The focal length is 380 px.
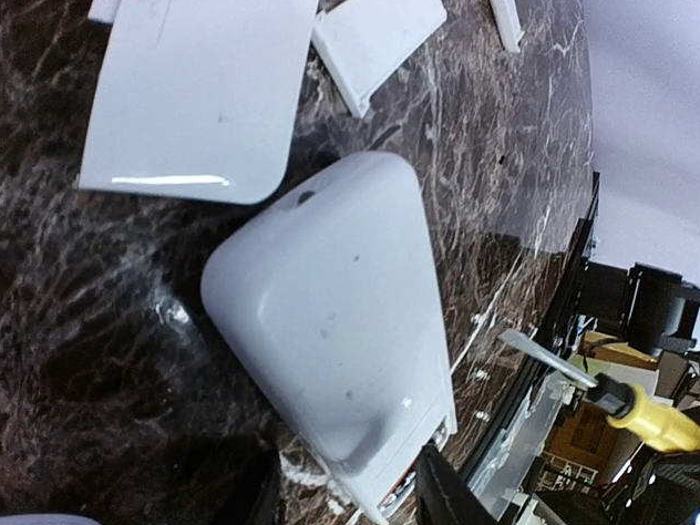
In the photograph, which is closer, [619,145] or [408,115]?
[408,115]

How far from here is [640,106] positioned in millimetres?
371

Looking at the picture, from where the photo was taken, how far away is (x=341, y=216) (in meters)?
0.068

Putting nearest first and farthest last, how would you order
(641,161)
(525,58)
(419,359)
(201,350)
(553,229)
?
(201,350)
(419,359)
(525,58)
(553,229)
(641,161)

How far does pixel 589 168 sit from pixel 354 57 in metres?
0.438

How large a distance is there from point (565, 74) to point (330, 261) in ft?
0.971

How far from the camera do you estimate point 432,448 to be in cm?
8.7

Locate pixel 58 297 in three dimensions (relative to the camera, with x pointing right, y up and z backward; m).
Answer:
(-0.047, -0.006, -0.049)

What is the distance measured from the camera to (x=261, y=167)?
0.062m

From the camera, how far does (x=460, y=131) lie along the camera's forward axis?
130 millimetres

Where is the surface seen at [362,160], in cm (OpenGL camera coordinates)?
(0.3, 2.1, -7.6)

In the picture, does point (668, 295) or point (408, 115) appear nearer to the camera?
point (408, 115)

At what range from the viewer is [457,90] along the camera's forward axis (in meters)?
0.124

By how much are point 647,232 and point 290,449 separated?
2.053 ft

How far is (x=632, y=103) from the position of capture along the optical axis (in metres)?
0.374

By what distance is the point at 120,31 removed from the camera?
0.127 feet

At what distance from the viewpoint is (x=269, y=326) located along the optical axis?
6.0cm

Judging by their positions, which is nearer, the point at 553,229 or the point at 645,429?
the point at 645,429

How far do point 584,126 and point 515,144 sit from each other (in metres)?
0.241

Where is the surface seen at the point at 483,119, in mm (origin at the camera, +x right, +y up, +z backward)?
(55, 59, -143)

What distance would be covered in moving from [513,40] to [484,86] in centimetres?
3.5

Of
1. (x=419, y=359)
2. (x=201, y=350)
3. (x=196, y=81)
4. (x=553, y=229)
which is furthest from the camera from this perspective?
(x=553, y=229)

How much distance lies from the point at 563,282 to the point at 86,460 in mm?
404
